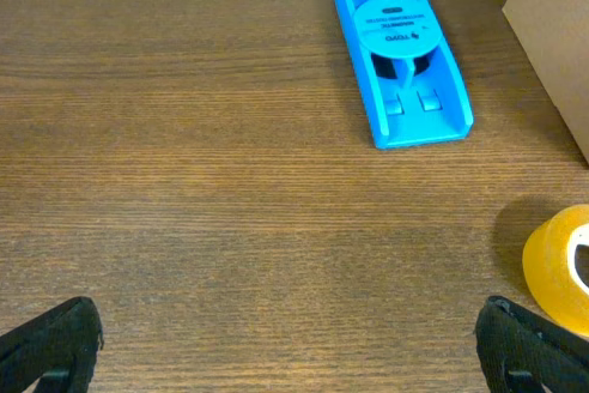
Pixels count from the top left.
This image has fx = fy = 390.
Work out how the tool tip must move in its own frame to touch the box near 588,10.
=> right by 15.1 cm, then up by 6.3 cm, then forward by 14.4 cm
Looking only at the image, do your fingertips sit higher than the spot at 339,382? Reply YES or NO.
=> YES
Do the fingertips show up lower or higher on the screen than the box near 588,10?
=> lower
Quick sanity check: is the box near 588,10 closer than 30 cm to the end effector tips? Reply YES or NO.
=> YES
